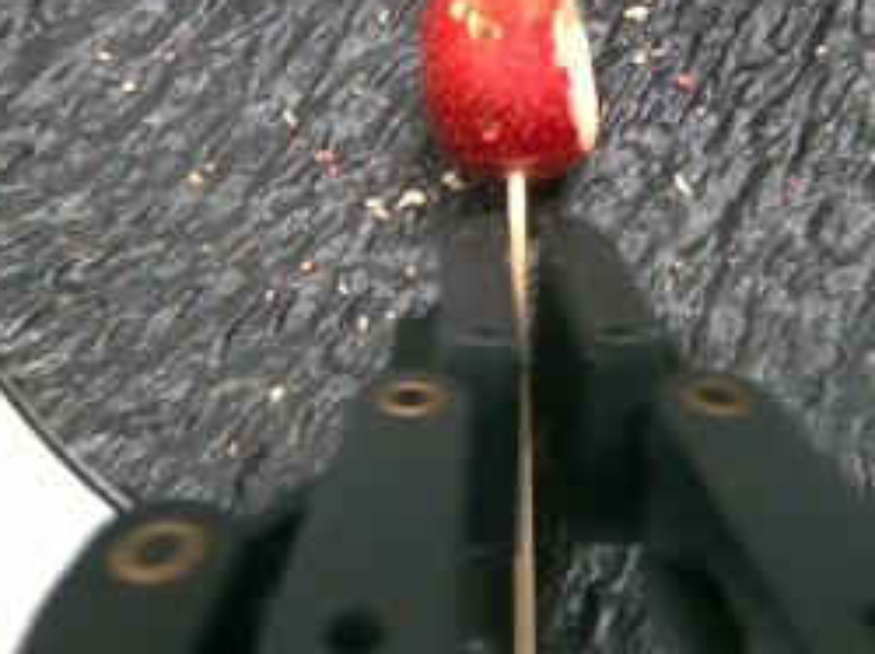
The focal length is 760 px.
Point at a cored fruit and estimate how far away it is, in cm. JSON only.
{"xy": [505, 50], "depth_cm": 9.3}
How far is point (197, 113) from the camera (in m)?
0.12
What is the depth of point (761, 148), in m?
0.13
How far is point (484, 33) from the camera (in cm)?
9.3
